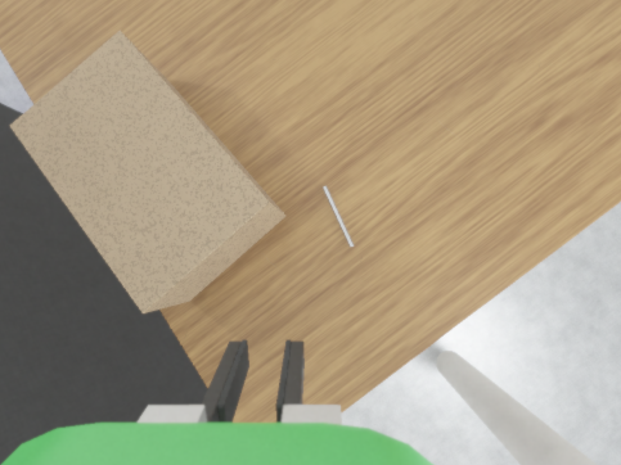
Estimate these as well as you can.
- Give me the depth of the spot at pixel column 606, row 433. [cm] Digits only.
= 85.7
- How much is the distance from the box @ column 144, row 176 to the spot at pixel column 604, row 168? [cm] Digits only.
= 48.1
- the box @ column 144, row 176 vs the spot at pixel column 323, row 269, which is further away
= spot at pixel column 323, row 269
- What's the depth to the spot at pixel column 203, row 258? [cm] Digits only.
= 25.2
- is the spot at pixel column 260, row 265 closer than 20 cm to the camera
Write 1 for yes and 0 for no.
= 0
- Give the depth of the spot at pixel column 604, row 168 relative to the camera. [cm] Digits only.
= 29.3
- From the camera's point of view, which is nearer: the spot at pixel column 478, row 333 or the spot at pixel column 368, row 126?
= spot at pixel column 368, row 126
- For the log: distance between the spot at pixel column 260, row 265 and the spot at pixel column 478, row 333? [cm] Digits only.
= 92.3
